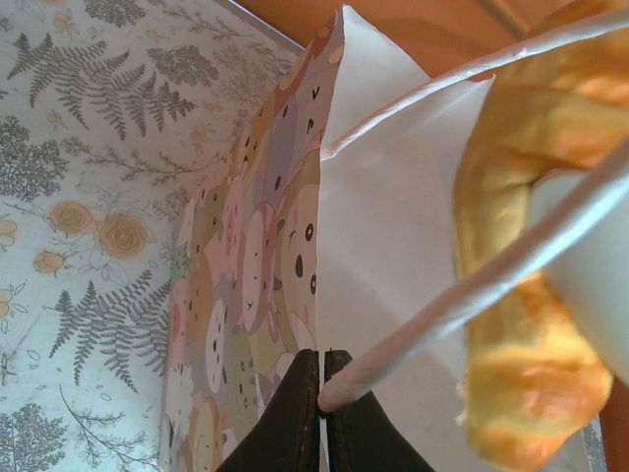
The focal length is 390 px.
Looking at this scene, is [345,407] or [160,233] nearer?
[345,407]

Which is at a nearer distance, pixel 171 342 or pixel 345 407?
pixel 345 407

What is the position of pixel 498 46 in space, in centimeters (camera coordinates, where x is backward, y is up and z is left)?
(-51.5, 25.5, -24.9)

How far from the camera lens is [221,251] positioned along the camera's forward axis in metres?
0.227

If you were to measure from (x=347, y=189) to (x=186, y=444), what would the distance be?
0.196 meters

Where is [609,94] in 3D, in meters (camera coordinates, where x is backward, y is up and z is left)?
(-0.099, 0.037, -0.077)

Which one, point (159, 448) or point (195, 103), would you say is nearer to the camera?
point (159, 448)

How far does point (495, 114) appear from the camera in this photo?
4.56 inches

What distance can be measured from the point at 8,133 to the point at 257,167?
0.822 ft

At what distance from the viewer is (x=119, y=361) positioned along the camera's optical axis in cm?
30.2

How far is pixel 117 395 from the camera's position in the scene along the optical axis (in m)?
0.295

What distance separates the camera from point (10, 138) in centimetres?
30.4

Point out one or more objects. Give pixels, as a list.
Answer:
- white cord handle [472, 285]

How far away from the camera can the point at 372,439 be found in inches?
2.14

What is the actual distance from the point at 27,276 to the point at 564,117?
34.3cm

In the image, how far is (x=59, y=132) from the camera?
0.326 meters

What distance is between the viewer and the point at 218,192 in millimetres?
252

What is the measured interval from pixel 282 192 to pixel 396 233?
12.6 cm
